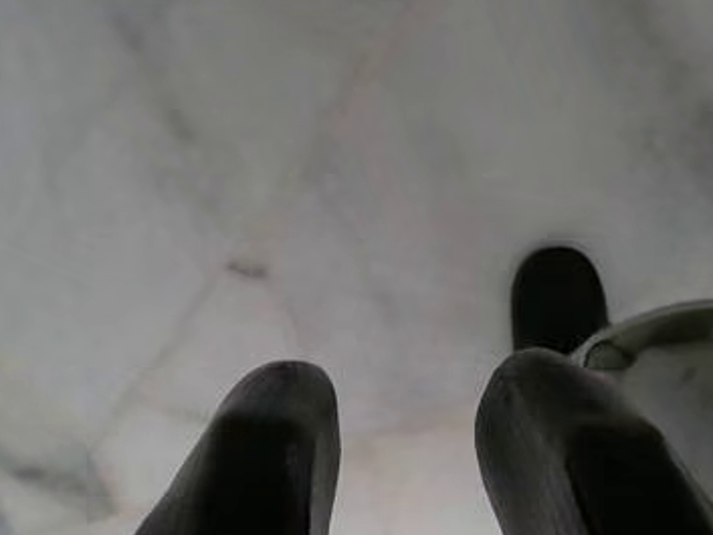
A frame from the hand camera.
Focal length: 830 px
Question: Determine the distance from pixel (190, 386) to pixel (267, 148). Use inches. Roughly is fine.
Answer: approx 8 inches

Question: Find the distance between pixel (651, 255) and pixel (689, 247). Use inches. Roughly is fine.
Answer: I get 1 inch.

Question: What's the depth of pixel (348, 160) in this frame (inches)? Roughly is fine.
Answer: The depth is 25 inches.

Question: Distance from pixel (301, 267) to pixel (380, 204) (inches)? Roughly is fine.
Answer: Somewhere around 3 inches.

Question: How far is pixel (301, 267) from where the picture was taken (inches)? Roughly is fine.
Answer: Depth: 25 inches.

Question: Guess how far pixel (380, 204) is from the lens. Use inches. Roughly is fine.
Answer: Its depth is about 25 inches.

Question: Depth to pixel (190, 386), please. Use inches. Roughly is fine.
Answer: I'd estimate 26 inches.

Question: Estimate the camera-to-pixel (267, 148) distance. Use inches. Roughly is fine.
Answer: About 25 inches.

